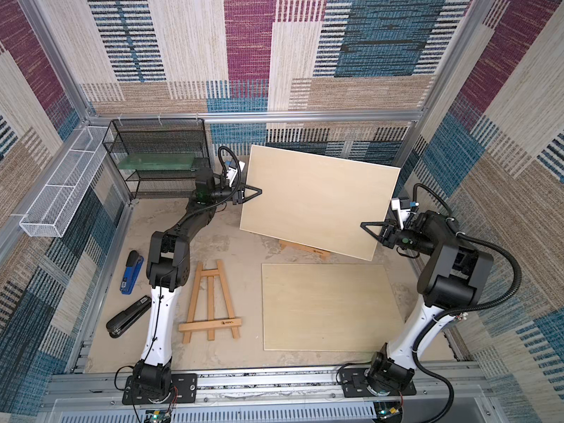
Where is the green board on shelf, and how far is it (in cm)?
(133, 160), 100.3 cm
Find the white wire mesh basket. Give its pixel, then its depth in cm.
(53, 206), 73.2 cm
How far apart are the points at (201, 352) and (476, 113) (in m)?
1.06
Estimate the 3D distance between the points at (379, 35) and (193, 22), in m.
0.54
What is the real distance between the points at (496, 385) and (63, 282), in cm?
128.3
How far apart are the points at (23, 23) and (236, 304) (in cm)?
99.1
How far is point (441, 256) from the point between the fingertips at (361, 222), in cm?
30.1
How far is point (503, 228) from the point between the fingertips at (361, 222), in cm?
33.7
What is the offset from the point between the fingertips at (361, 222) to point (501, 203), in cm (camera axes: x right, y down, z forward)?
29.9, -5.2, -14.5
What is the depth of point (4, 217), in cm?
63.1
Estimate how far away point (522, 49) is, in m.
0.63
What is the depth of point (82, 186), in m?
0.74
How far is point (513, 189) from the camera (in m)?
0.66
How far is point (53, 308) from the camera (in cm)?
79.1
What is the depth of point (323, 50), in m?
0.81
